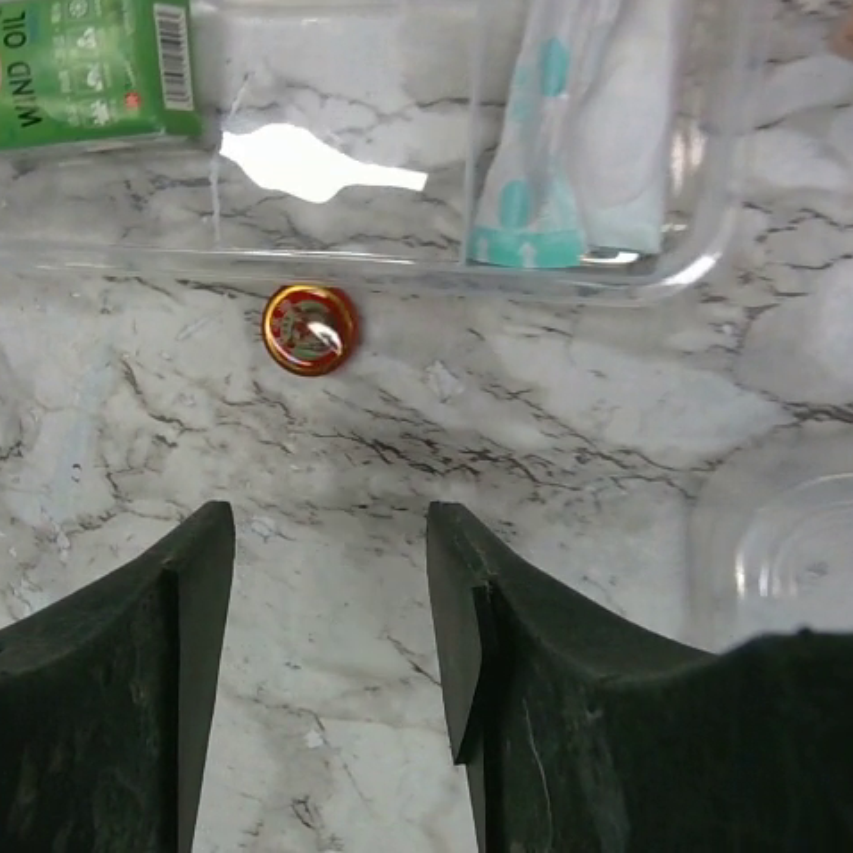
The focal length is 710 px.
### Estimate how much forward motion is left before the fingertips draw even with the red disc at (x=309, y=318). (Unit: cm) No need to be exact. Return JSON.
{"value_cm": 6}

